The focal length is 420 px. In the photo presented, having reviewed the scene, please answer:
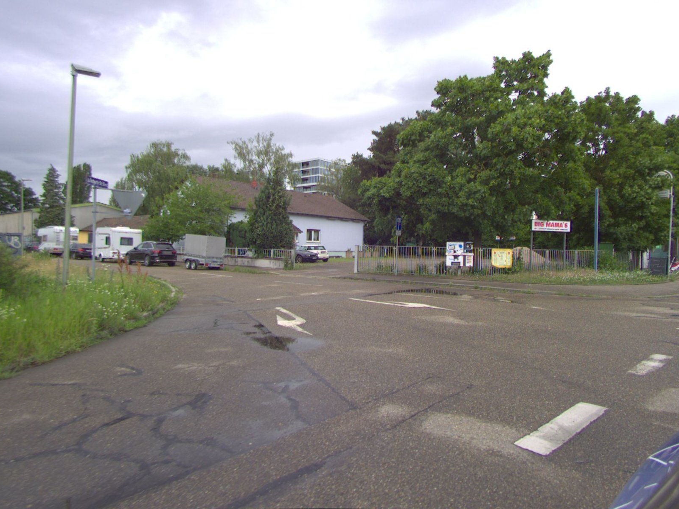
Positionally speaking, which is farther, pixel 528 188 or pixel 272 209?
pixel 272 209

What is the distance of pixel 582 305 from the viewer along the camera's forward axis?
1160cm

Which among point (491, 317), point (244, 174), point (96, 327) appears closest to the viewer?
point (96, 327)

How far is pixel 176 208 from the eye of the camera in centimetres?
3324

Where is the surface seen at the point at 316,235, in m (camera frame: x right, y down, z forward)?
(-2.48, -2.04, 45.54)

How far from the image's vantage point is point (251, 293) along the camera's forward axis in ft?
43.6

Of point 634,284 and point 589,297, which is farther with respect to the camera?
point 634,284

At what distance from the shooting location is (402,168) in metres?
18.9

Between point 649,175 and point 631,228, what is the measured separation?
113 inches

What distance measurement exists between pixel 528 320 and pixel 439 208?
9362mm

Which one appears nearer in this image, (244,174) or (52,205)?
(52,205)

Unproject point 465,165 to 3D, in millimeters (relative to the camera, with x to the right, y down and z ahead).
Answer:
(5858, -4007, 19884)

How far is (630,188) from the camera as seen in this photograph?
21.2 m

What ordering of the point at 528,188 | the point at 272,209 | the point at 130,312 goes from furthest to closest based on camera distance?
the point at 272,209, the point at 528,188, the point at 130,312

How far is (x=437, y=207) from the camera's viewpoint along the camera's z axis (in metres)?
17.7

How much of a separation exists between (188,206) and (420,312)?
2679 centimetres

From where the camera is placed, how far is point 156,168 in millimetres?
69194

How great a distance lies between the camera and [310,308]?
10.4 m

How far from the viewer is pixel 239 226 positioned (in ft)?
110

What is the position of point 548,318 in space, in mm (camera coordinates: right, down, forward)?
(4429, 1314, 9143)

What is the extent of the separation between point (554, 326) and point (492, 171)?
398 inches

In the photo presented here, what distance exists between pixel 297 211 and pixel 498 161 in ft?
89.7

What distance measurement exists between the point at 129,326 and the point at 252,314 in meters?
2.61
